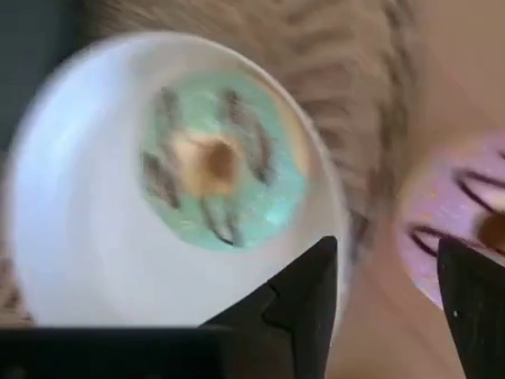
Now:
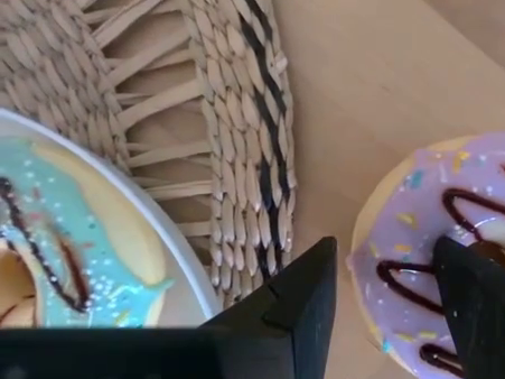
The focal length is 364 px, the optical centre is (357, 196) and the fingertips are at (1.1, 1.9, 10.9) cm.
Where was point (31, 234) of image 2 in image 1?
[245, 128]
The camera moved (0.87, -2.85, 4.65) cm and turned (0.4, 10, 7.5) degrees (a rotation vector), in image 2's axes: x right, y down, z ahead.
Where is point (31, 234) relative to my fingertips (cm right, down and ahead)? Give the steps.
Same point in image 1: (245, 128)
Lens distortion: small
Corrected for the turn = (245, 128) rotated by (-0.4, -10, -7.5) degrees = (162, 146)
Shift in x = 162 − 31 = 131 px
Pixels from centre = 162 − 357 = -195 px
Depth = (focal length × move right − pixels from centre × move ahead) ÷ shift = (364 × 0.87 − (-195) × 4.65) ÷ 131 = (316.68 − (-906.75)) ÷ 131 = 1223.43 ÷ 131 = 9.3 cm
Right of the camera = (x − centre x) × depth ÷ focal length = (31 − 357) × 9.3 ÷ 364 = -8.3 cm
Down from the camera = (y − centre y) × depth ÷ focal length = (234 − 196) × 9.3 ÷ 364 = 1.0 cm
From the fingertips = (right, down, depth) − fingertips = (-8.3, 1.0, 9.3) − (1.1, 1.9, 10.9) = (-9.4, -0.9, -1.6) cm
Between the fingers? no
